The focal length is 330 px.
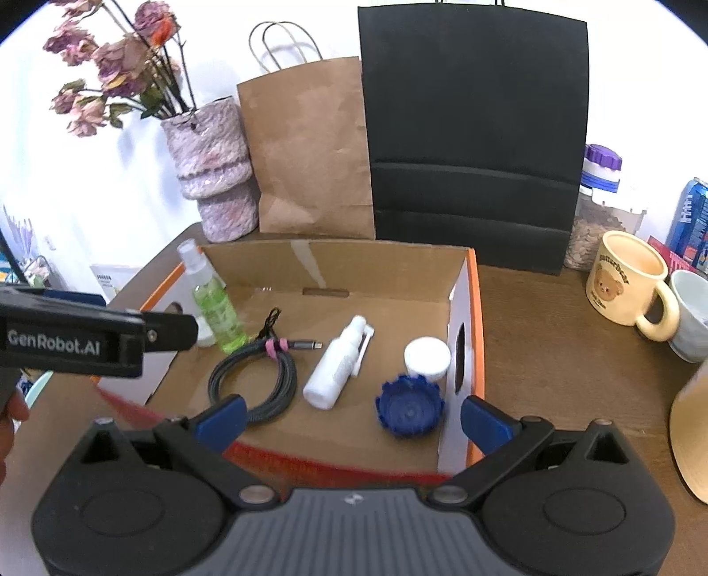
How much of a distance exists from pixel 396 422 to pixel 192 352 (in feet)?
0.80

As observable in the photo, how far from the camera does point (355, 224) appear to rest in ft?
1.53

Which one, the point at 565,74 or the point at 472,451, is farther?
the point at 565,74

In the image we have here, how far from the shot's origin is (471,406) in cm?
11.9

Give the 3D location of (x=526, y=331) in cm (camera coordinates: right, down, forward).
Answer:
(18.0, 1.2, 31.4)

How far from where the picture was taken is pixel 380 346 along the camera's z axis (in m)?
0.32

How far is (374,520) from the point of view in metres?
0.05

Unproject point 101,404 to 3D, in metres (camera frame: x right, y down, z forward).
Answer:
(-0.306, 0.102, 0.299)

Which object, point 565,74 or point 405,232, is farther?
point 405,232

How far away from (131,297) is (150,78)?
1.147 feet

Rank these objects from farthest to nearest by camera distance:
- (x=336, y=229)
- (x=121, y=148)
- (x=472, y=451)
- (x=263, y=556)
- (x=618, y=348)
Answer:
(x=121, y=148) → (x=336, y=229) → (x=618, y=348) → (x=472, y=451) → (x=263, y=556)

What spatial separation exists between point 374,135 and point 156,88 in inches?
13.06

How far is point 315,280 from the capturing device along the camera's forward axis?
382 millimetres

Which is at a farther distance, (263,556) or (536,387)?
(536,387)

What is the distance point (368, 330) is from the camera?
12.77 inches

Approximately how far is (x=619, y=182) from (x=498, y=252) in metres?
0.20

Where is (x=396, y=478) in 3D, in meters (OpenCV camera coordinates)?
(0.023, 0.087, 0.165)

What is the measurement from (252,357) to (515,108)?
386 mm

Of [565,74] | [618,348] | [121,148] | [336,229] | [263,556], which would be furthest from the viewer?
[121,148]

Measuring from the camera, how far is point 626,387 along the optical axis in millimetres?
241

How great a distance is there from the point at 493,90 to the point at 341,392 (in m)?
0.34

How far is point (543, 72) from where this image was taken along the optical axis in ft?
0.73

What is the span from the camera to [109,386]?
9.86 inches
